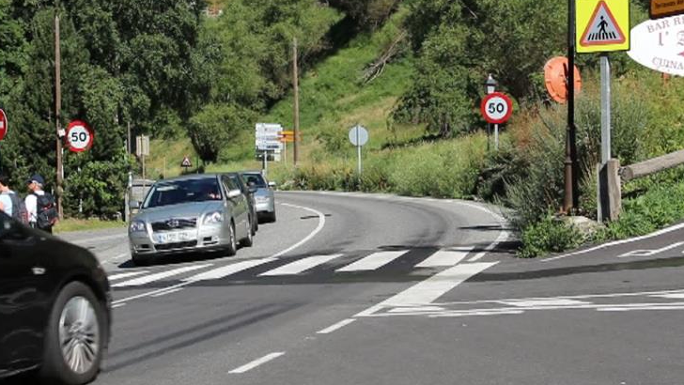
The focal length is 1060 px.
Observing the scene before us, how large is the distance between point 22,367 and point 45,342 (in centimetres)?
27

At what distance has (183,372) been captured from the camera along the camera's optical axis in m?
8.39

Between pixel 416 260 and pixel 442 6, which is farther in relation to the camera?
pixel 442 6

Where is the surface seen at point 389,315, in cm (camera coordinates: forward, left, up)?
(1127, -50, -131)

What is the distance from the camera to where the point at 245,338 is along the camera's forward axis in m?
10.1

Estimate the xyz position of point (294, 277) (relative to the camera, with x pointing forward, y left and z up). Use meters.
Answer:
(16.02, 0.72, -1.28)

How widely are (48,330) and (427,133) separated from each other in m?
59.6

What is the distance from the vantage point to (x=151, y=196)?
823 inches

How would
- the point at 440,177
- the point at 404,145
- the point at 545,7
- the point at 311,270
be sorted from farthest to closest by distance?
the point at 404,145, the point at 545,7, the point at 440,177, the point at 311,270

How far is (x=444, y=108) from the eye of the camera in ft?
199

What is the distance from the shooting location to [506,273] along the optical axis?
1514 cm

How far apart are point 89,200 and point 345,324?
86.7ft

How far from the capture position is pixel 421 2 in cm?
5852

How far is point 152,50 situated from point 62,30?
8926mm

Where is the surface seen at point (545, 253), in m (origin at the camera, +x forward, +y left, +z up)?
(17.26, -3.31, -0.99)

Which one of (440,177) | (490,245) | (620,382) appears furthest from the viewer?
(440,177)

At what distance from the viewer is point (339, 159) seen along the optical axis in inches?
2405

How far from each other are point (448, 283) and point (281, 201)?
29948 mm

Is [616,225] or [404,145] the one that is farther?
[404,145]

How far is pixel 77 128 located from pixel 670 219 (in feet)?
57.8

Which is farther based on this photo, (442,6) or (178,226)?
(442,6)

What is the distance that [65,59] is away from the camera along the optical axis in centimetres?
3727

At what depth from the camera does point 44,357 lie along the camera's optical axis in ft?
23.9
